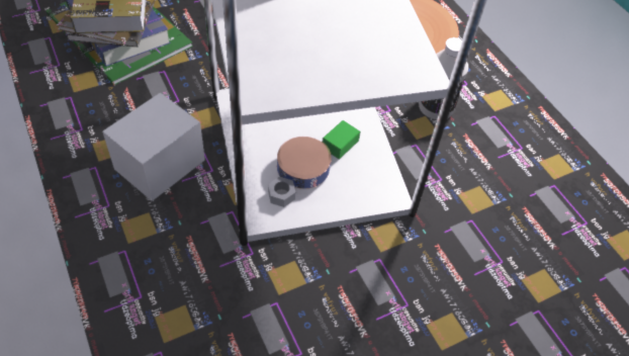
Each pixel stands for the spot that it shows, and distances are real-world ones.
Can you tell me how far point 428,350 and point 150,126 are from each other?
0.51 m

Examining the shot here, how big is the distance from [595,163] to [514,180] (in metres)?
0.15

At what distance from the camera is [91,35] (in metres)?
1.11

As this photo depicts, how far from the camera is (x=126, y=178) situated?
1001mm

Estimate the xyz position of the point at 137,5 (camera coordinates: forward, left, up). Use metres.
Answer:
(1.101, 0.309, 0.301)

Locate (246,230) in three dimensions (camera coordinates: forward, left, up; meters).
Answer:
(0.916, 0.098, -0.075)

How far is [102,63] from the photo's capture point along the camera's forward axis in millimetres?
1143

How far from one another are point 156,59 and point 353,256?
0.53 metres

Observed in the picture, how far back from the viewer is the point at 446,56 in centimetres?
103.1

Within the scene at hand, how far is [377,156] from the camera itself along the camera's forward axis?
1042 mm

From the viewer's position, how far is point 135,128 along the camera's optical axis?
94.7cm

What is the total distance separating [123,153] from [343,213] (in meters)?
0.34

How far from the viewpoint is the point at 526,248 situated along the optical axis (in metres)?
0.97

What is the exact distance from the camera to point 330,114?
3.580 ft

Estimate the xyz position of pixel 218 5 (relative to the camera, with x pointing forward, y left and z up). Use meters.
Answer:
(0.840, 0.127, 0.230)

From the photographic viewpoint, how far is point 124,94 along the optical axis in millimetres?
1114

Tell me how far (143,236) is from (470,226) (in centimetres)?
50.1
